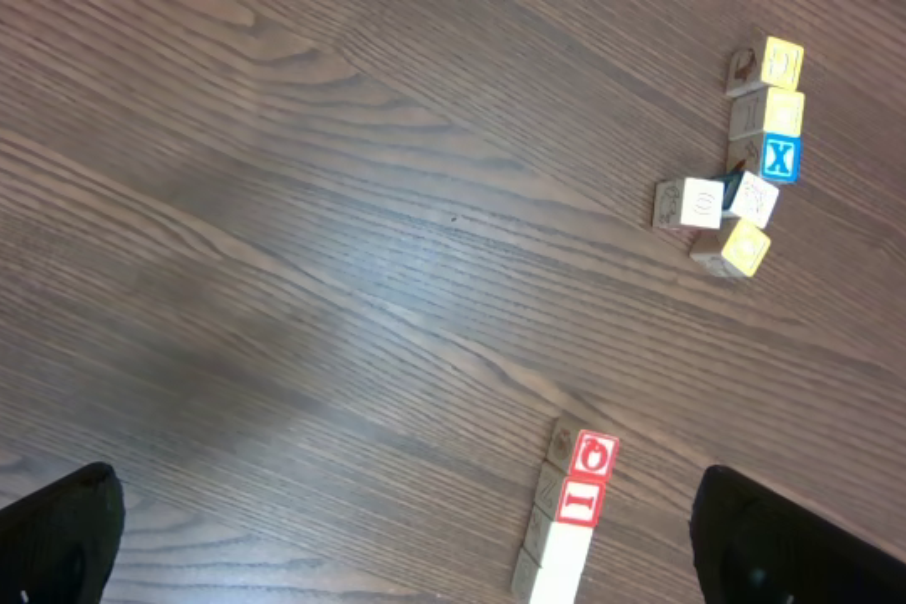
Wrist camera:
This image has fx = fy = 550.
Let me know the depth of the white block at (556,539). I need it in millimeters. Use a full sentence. The distance between the lens and the white block at (556,539) is 343 millimeters.
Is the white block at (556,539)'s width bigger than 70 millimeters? No.
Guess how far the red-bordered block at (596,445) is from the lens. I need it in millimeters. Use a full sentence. The red-bordered block at (596,445) lies at roughly 345 millimeters from the camera.
